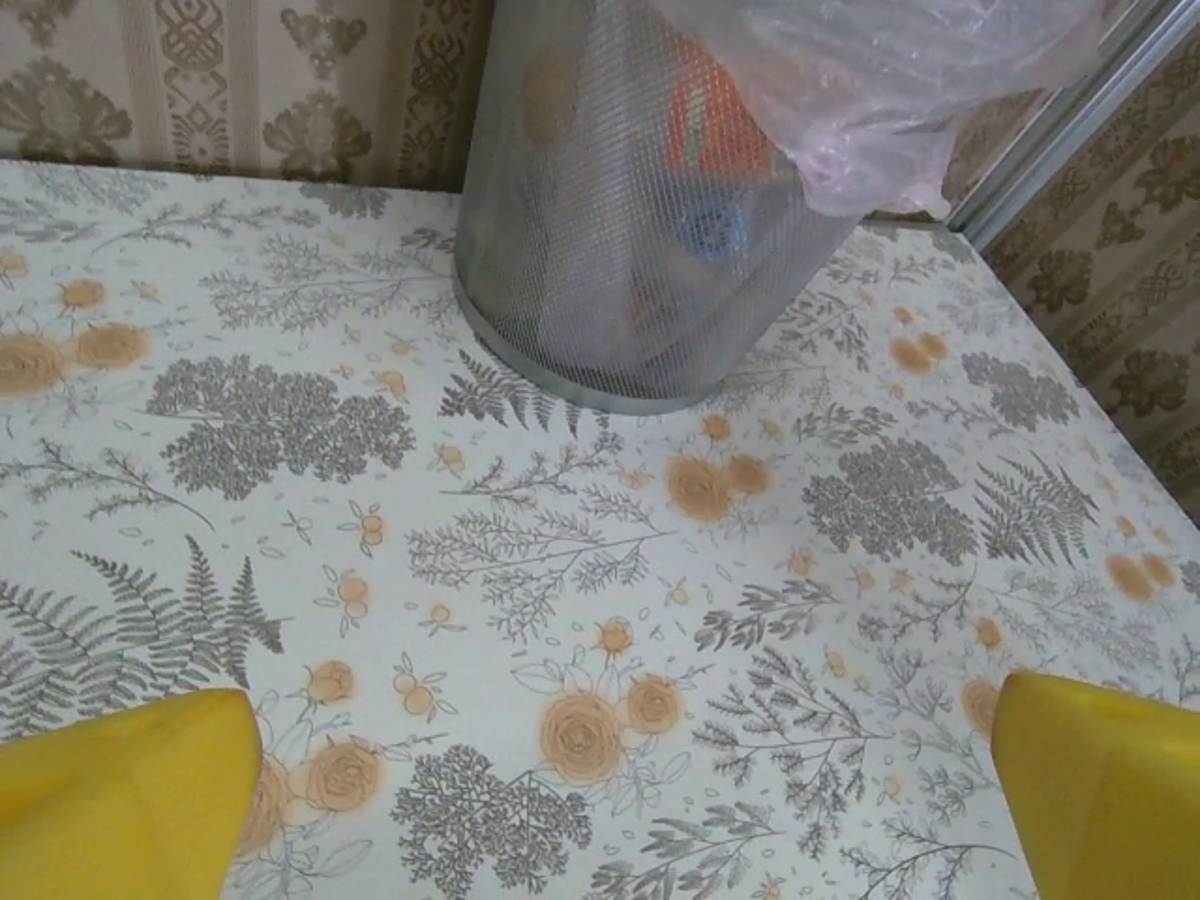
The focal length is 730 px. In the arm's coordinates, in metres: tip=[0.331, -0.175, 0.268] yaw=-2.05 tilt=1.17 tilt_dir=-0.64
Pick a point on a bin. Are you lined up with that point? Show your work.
Bin: at (600, 244)
Spot straight below the gripper: below the picture
Error right in the picture ≈ 0.038 m
Error up in the picture ≈ 0.280 m
Picture right, in the arm's axes = (cos(yaw), sin(yaw)) = (cos(-2.05), sin(-2.05)) = (-0.461, -0.887)
Picture up, in the arm's axes = (-sin(yaw), cos(yaw)) = (0.887, -0.461)
Move = error right × picture right + error up × picture up = 0.038 × (-0.461, -0.887) + 0.280 × (0.887, -0.461) = (0.231, -0.163) m
Goal = tip + move = (0.331, -0.175) + (0.231, -0.163) = (0.562, -0.338) m
Distance to move = √(0.231² + (-0.163)²) = 0.283 m
Lined up (within 0.02 m)? 0.283 ≥ 0.02, so no
